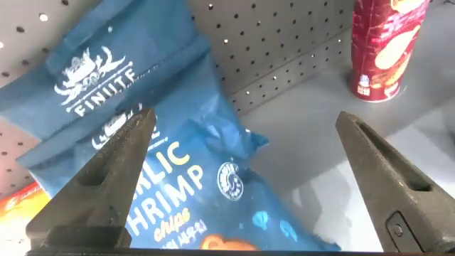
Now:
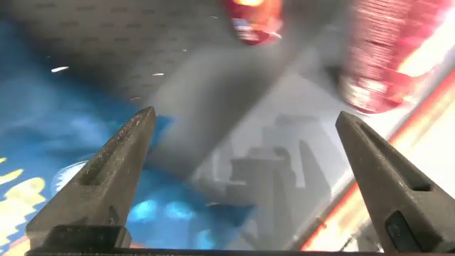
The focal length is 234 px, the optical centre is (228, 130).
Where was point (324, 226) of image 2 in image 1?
out of view
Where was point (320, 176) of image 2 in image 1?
hidden
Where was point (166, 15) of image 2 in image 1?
[299, 53]
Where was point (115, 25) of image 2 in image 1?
[260, 52]
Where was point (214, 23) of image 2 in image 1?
[333, 69]
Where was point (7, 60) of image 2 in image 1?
[213, 71]
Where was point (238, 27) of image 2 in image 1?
[360, 81]
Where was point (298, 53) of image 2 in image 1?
[412, 121]
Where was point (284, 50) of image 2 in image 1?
[397, 114]
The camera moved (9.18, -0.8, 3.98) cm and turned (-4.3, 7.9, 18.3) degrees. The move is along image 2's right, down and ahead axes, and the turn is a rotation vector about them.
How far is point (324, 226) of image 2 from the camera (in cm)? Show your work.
Match in image 1: out of view, so can't triangulate
Depth ≈ 22.1 cm
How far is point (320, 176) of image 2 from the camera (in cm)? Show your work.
Match in image 1: hidden, so can't triangulate
Depth ≈ 23.2 cm
